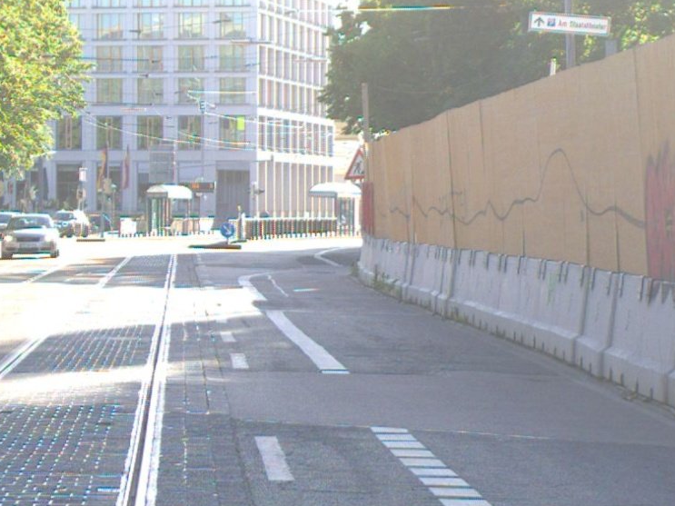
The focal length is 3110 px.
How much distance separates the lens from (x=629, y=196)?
3028 centimetres

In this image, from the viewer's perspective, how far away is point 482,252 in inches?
1789

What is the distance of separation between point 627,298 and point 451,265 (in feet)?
71.4

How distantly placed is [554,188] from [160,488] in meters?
20.1

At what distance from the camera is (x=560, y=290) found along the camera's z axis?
1420 inches

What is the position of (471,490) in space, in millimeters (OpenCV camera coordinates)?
(741, 1307, 17323)

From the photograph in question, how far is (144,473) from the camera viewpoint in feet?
58.7

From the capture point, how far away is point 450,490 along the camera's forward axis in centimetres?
1732

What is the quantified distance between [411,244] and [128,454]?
4360 centimetres

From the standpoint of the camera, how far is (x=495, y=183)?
1714 inches

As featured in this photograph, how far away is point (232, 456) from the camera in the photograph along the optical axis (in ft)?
63.8

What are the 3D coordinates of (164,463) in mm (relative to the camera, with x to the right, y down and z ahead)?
(-999, 1212, 17965)

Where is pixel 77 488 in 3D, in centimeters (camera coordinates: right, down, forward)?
(-139, 125, 1666)

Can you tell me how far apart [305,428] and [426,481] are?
426 centimetres

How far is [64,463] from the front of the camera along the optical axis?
60.5ft

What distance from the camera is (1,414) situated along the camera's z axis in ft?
74.5

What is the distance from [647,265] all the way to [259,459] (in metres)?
11.1
